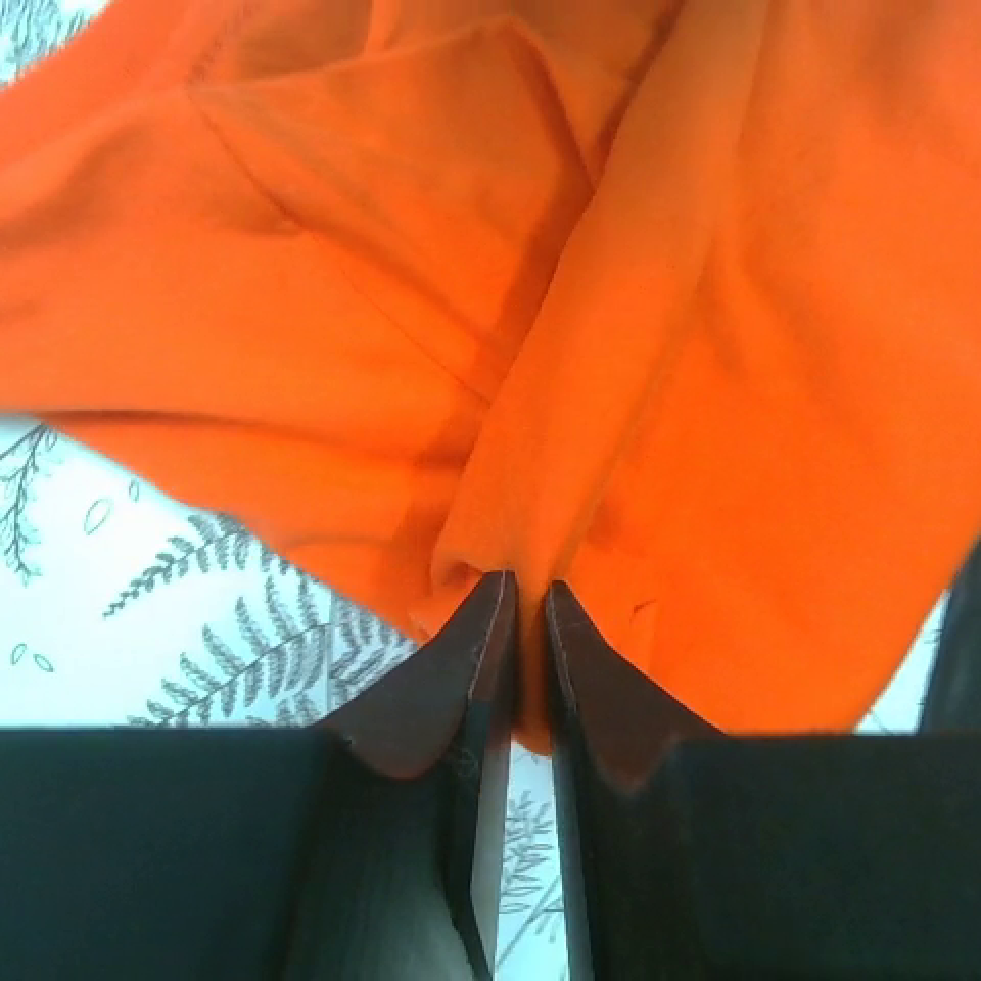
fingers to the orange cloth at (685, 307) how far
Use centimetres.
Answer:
7.9 cm.
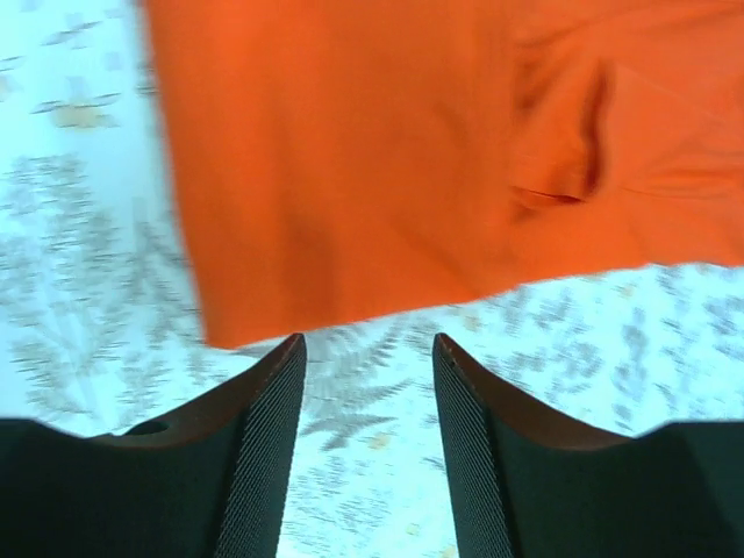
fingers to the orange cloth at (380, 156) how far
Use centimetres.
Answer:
12.6 cm.
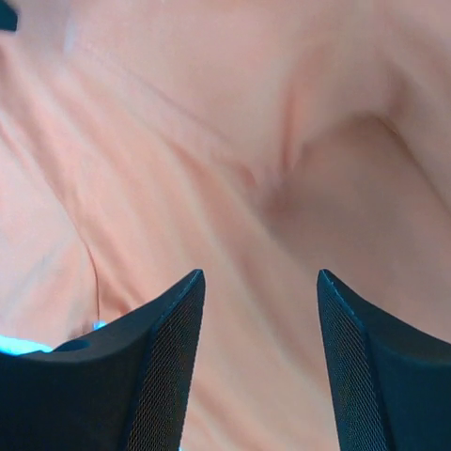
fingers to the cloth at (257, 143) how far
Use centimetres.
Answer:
7.2 cm.
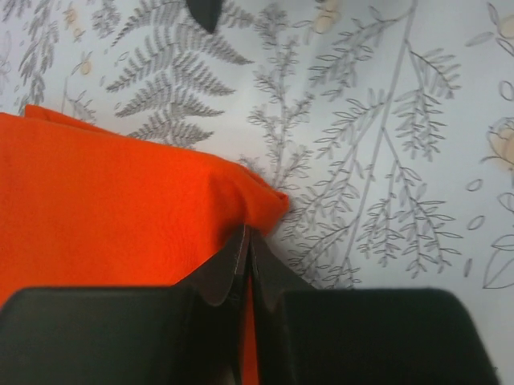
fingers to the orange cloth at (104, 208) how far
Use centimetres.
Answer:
8.2 cm.
